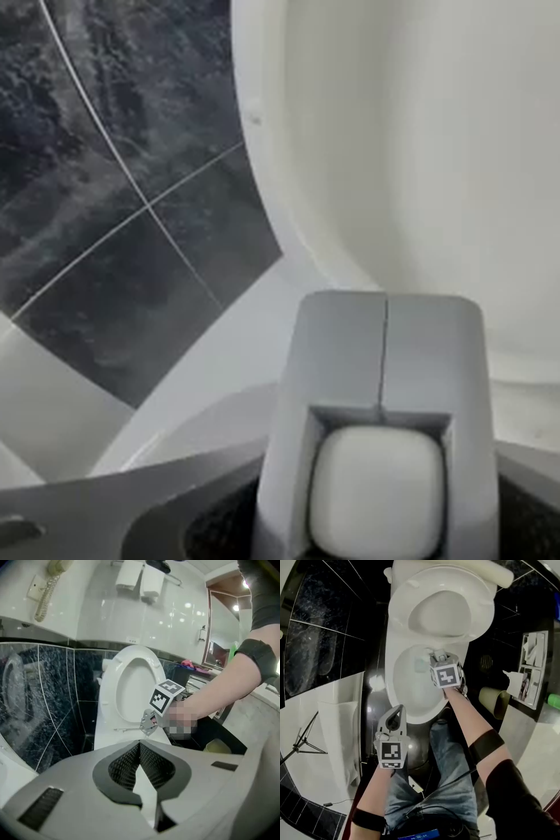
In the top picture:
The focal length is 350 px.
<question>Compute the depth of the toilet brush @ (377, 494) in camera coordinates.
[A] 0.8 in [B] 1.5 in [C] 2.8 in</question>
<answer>C</answer>
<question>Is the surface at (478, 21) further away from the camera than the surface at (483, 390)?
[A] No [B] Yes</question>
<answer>B</answer>
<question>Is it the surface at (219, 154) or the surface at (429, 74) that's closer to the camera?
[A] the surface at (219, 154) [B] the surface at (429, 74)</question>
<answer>B</answer>
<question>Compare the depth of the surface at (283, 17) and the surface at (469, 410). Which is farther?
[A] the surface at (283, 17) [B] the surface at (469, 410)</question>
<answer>A</answer>
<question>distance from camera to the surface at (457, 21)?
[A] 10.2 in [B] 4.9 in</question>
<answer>B</answer>
